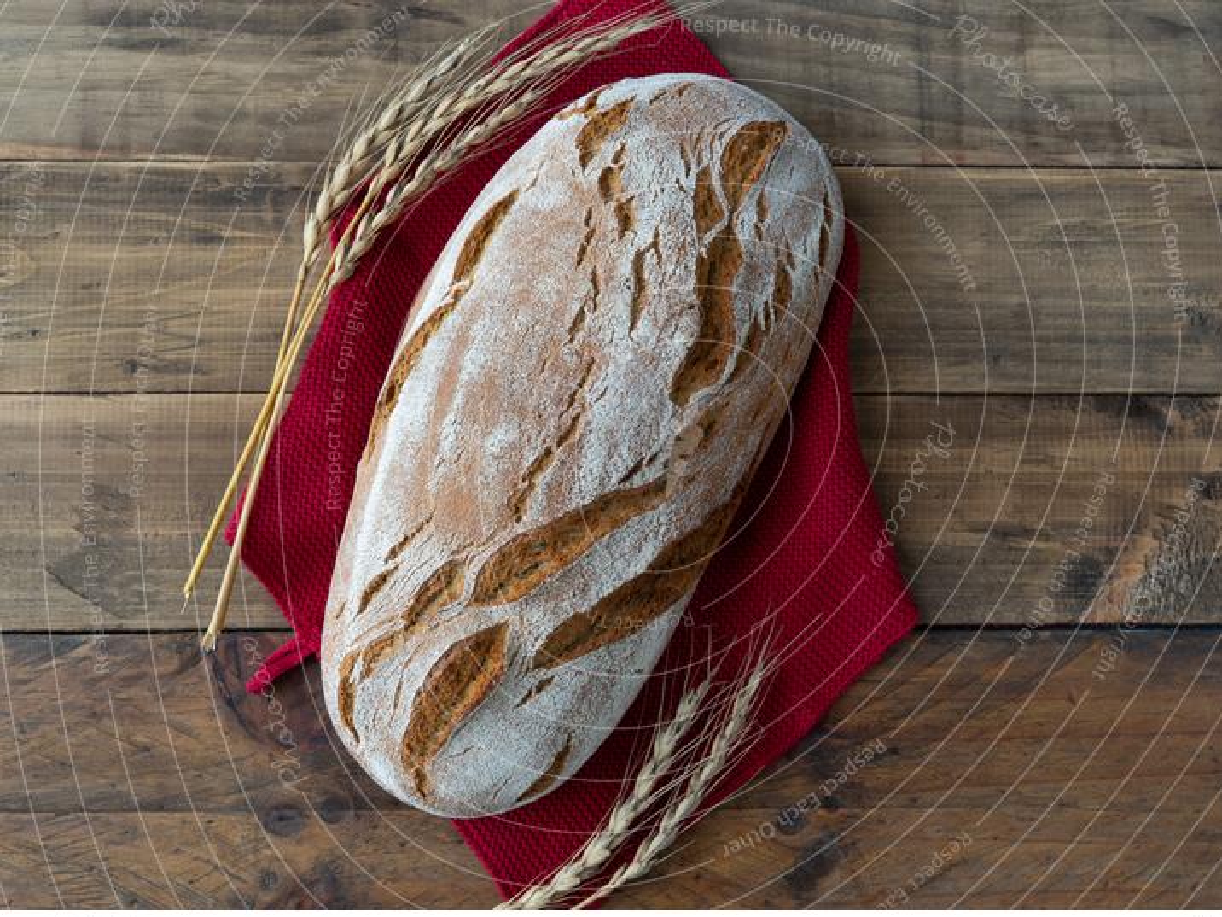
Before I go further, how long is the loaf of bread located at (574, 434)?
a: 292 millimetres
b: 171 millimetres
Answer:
a
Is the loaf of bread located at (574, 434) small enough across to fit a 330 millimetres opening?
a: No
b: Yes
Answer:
b
